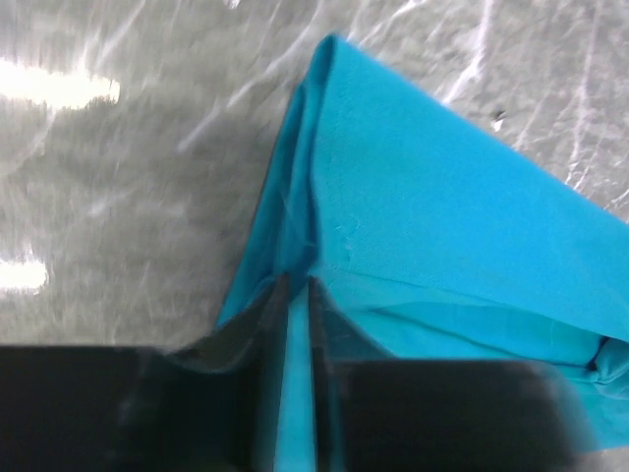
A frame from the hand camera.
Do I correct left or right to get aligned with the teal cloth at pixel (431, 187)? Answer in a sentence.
The teal cloth at pixel (431, 187) is positioned to the gripper's right.
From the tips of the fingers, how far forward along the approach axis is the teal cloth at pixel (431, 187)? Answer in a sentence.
The gripper's remaining advance to be level with the teal cloth at pixel (431, 187) is 9.1 cm.
